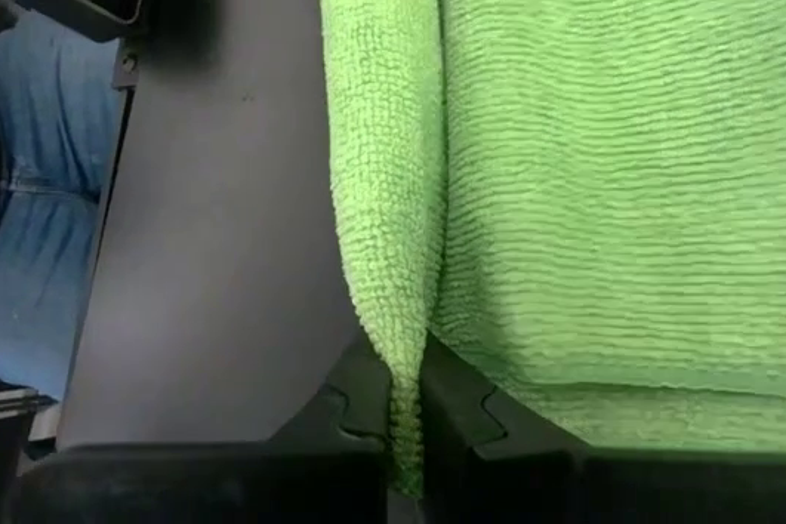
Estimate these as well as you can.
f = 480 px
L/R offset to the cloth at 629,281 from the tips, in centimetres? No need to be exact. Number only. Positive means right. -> 5
